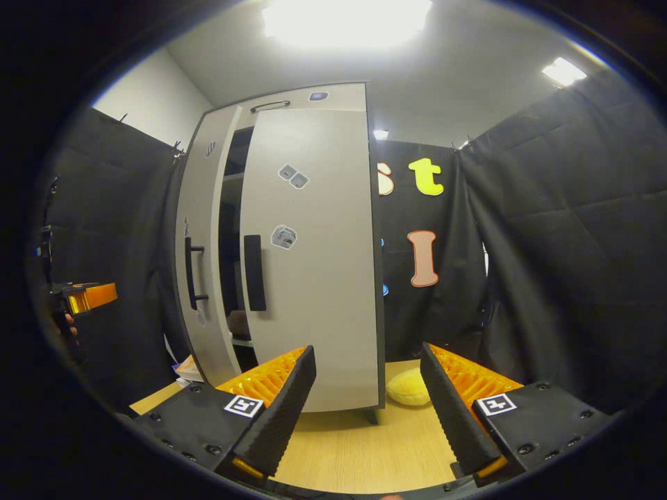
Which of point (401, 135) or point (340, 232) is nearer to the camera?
point (340, 232)

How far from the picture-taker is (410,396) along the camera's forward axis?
19.70 inches

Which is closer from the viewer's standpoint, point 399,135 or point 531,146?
point 531,146

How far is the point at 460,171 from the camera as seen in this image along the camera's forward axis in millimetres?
1166

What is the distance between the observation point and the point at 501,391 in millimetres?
62

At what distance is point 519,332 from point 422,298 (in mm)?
557

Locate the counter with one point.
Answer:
(353, 451)

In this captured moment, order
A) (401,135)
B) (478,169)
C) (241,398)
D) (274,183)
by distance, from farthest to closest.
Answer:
(401,135) > (478,169) > (274,183) > (241,398)

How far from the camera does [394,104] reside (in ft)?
4.36

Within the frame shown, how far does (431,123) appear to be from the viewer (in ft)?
4.14

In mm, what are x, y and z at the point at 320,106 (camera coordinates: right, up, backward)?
(-58, 476, -527)

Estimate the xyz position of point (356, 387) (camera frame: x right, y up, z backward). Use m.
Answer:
(0.040, -0.361, -0.424)

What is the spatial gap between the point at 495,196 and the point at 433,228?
0.41m

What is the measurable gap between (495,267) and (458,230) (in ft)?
1.06

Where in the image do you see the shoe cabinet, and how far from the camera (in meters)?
(297, 104), 0.535 meters

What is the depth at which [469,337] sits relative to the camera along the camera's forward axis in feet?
3.25

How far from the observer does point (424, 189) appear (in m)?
1.17

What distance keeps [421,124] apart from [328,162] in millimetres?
1327

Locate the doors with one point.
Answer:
[311,257]

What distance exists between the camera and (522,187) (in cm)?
70.7
